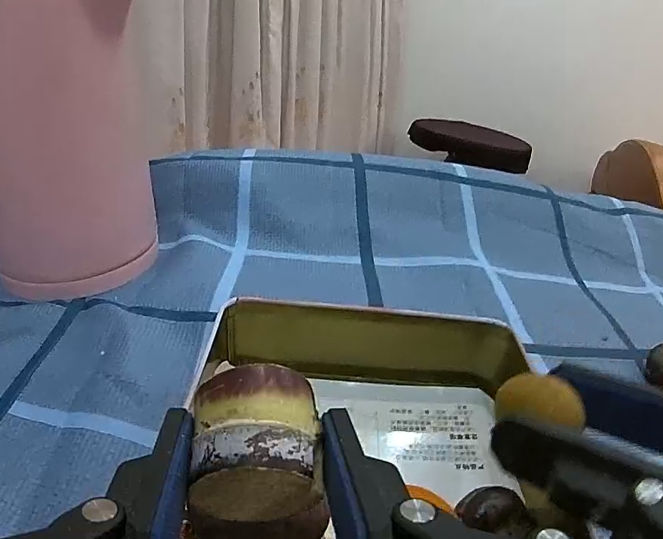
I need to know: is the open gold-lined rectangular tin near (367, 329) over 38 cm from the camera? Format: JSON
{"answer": false}

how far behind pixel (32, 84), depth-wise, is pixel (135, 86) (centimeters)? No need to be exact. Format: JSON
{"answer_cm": 7}

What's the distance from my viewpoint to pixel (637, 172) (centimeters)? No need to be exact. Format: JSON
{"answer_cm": 138}

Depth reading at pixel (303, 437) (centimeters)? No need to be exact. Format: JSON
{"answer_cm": 10}

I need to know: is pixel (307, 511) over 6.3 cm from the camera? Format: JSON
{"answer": true}

